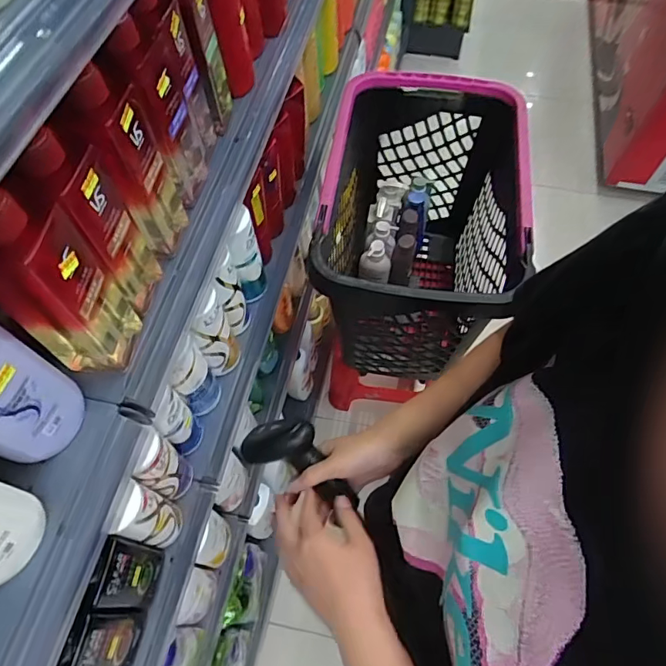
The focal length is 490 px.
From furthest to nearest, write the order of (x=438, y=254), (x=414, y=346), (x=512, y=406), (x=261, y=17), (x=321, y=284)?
(x=438, y=254) > (x=414, y=346) > (x=321, y=284) > (x=261, y=17) > (x=512, y=406)

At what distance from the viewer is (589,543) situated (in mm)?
278

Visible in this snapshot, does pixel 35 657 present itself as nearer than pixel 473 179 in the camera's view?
Yes

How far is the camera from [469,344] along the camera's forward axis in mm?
968

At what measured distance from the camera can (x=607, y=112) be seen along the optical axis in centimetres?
228.0

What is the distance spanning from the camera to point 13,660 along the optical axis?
0.435 metres

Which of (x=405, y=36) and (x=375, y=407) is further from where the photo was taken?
(x=405, y=36)

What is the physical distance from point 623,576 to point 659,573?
17 mm

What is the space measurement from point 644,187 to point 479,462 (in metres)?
2.089

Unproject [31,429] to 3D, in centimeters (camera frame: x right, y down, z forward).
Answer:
(-23.9, 7.7, 39.1)

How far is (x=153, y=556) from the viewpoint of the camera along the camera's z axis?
660 millimetres

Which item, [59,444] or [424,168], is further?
[424,168]

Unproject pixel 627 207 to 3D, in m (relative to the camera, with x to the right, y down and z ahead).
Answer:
(1.227, -0.523, 2.062)

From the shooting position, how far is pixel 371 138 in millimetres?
1167

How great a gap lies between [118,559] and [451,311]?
0.593 m

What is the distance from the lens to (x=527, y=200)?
876mm

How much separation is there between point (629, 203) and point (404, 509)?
6.860 ft

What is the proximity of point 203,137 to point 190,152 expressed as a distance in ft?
0.120

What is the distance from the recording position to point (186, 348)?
0.694m

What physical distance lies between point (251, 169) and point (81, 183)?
1.462ft

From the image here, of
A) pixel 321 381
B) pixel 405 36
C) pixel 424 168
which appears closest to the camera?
pixel 424 168

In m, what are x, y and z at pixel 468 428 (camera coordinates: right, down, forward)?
(0.109, 0.077, 0.399)

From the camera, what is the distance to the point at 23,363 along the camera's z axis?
0.366 meters
